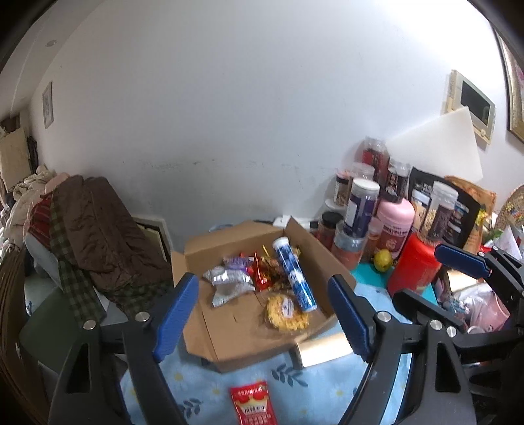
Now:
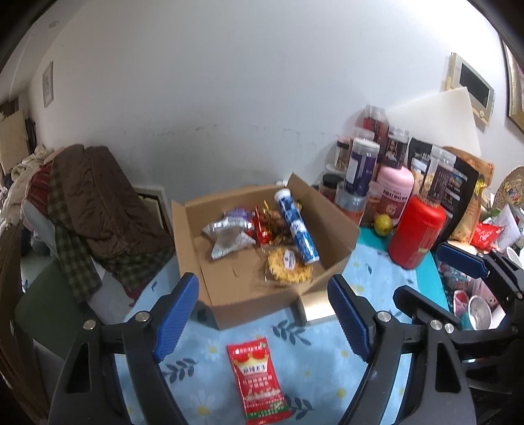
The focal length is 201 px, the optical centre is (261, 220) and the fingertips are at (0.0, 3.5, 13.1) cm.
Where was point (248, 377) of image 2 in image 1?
[249, 416]
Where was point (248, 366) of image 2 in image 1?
[248, 406]
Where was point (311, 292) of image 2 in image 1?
[308, 340]
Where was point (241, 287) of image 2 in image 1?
[241, 332]
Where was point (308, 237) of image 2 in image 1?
[306, 286]
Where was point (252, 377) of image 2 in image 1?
[253, 416]
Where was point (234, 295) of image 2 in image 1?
[235, 340]
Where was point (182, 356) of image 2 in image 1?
[188, 396]
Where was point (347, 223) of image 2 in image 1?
[344, 271]
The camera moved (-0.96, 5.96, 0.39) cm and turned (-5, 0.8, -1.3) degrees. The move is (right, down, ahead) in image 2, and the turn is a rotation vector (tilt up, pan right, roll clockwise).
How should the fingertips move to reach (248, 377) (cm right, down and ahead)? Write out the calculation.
In image 1: (249, 416)
Lens distortion: too large to triangulate
Depth by eye ~ 20.9 cm
Right of the camera ~ -1.7 cm
Down from the camera ~ 21.1 cm
From the fingertips = (right, down, depth) - fingertips = (-1.7, 21.1, 20.9) - (0.0, 3.5, 13.1) = (-1.7, 17.6, 7.8) cm
Between the fingers? no
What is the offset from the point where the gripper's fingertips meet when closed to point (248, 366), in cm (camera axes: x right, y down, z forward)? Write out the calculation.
In image 1: (248, 406)
Lens distortion: too large to triangulate
Depth by eye ~ 22.3 cm
Right of the camera ~ -1.8 cm
Down from the camera ~ 20.1 cm
From the fingertips = (right, down, depth) - fingertips = (-1.8, 20.1, 22.3) - (0.0, 3.5, 13.1) = (-1.8, 16.6, 9.2) cm
Between the fingers? no
